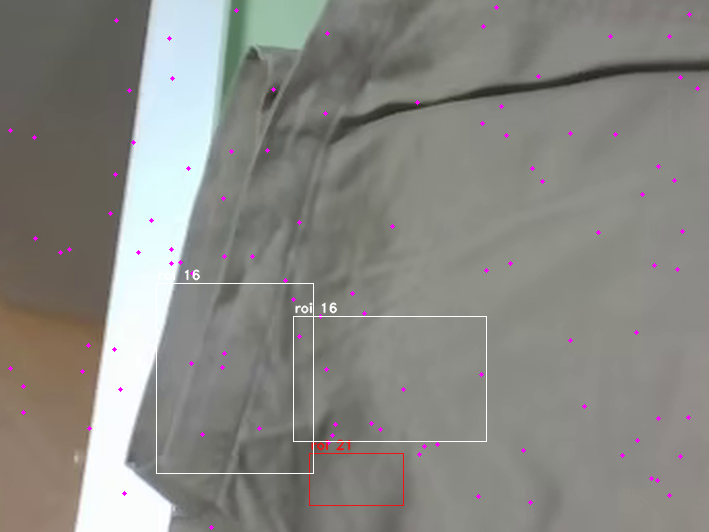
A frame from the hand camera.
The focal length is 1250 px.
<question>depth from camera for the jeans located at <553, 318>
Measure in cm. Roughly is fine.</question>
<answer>roughly 41 centimetres</answer>
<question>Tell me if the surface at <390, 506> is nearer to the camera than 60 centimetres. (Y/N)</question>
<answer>Y</answer>
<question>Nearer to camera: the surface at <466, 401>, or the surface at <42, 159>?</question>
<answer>the surface at <466, 401></answer>
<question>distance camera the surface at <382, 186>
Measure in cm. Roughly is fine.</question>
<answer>roughly 43 centimetres</answer>
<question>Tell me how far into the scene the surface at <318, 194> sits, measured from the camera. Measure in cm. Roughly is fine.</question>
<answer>roughly 43 centimetres</answer>
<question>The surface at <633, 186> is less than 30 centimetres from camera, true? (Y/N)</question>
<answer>N</answer>
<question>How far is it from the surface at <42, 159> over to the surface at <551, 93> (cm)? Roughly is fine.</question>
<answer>roughly 53 centimetres</answer>
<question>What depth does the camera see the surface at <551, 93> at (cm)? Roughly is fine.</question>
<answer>roughly 43 centimetres</answer>
